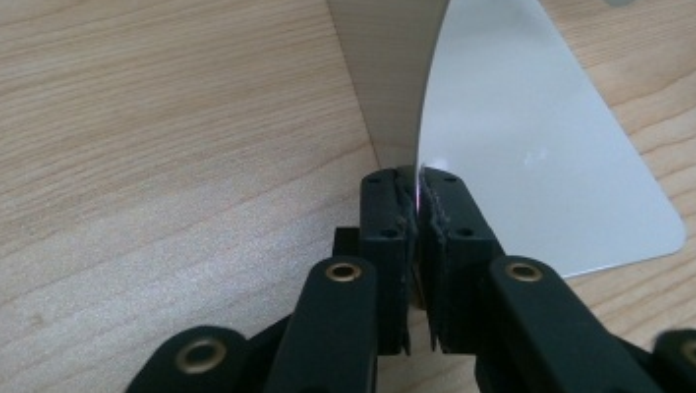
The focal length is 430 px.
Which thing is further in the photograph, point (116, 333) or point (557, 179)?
point (557, 179)

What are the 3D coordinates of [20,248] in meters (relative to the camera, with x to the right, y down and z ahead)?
(-0.077, 0.012, 0.104)

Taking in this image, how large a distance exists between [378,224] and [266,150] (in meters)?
0.057

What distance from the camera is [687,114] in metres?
0.147

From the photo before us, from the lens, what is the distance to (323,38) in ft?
0.487

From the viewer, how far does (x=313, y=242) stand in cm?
11.1

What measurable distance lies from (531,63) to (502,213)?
7.7 cm

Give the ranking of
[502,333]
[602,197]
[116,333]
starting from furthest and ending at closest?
[602,197] → [116,333] → [502,333]

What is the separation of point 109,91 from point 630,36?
0.634 ft

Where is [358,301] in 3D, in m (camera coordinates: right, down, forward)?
(0.002, 0.015, 0.063)

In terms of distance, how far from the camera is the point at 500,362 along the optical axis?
67 mm

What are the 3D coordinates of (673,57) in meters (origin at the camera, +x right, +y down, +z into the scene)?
(0.130, -0.055, 0.162)

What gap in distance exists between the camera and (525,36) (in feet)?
0.521

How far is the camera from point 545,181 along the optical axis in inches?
4.81

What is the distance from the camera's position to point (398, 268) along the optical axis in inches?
2.93

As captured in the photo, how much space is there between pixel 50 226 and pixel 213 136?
46mm

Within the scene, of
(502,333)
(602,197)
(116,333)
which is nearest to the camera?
(502,333)

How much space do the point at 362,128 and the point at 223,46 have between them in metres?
0.056

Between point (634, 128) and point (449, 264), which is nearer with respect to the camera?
point (449, 264)

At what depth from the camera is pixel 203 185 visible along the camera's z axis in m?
0.117

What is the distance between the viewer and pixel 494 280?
0.067m

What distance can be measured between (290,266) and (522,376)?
6.2 centimetres

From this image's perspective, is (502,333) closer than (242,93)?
Yes
